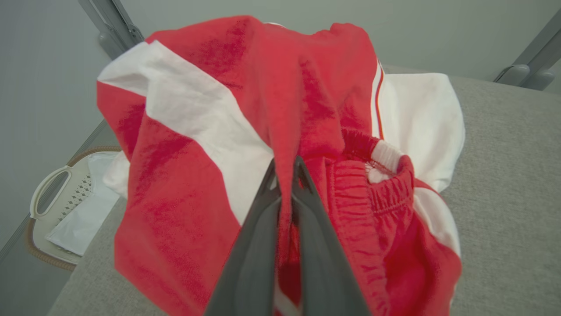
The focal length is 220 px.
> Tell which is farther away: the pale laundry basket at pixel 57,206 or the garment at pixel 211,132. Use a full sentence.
Between the pale laundry basket at pixel 57,206 and the garment at pixel 211,132, the more distant from the lens is the pale laundry basket.
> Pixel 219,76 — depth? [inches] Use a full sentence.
Pixel 219,76 is at a depth of 4.5 in.
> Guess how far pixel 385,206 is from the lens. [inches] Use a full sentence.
Pixel 385,206 lies at roughly 4.0 in from the camera.
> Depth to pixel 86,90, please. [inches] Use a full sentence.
The range from the camera to pixel 86,90 is 21.5 in.
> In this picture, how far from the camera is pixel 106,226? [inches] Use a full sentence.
Pixel 106,226 sits 6.7 in from the camera.
